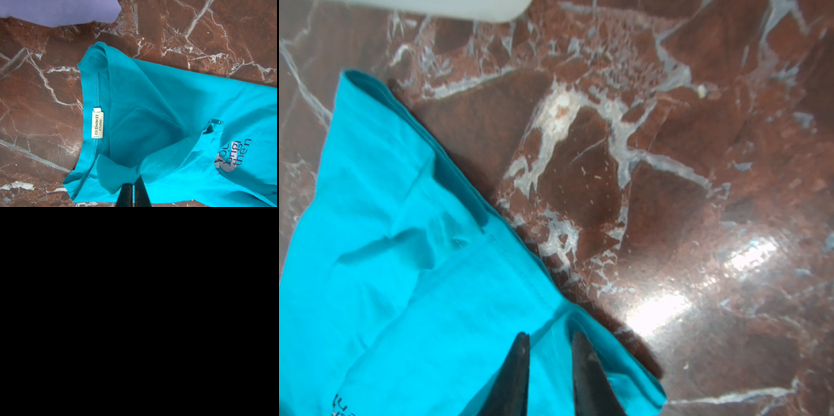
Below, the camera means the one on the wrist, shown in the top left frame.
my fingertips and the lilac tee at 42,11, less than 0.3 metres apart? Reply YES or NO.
YES.

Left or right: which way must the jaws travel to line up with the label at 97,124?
Left.

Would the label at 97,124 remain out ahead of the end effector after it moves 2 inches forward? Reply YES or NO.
YES.

